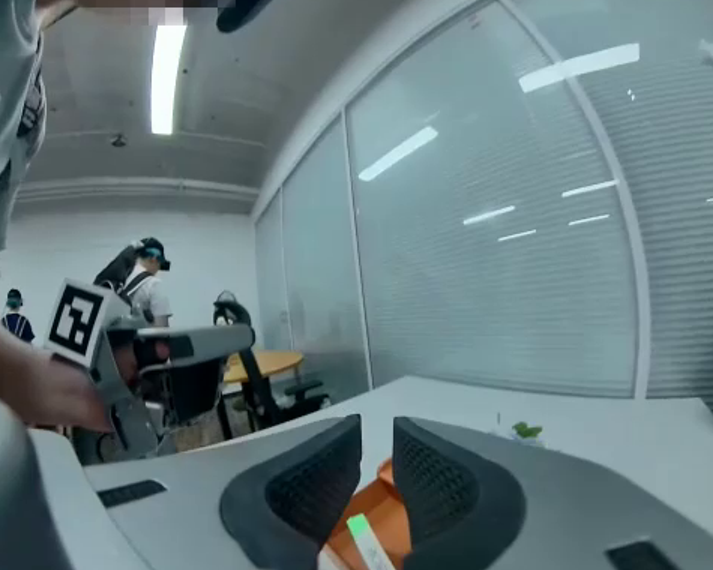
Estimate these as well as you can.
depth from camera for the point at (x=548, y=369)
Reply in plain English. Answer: The point at (x=548, y=369) is at a depth of 0.54 m.
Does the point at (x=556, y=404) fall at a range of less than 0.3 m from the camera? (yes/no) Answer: no
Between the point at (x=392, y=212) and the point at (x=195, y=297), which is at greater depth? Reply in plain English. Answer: From the camera's viewpoint, the farther of the point at (x=392, y=212) and the point at (x=195, y=297) is the point at (x=195, y=297).
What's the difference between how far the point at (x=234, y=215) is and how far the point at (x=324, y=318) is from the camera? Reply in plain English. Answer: Measured from the camera, the point at (x=234, y=215) sits behind the point at (x=324, y=318) by 1.70 m.
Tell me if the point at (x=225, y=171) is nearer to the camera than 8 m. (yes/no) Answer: yes
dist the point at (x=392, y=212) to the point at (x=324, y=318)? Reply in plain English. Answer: Measured in 3D, the distance from the point at (x=392, y=212) to the point at (x=324, y=318) is 0.91 m.
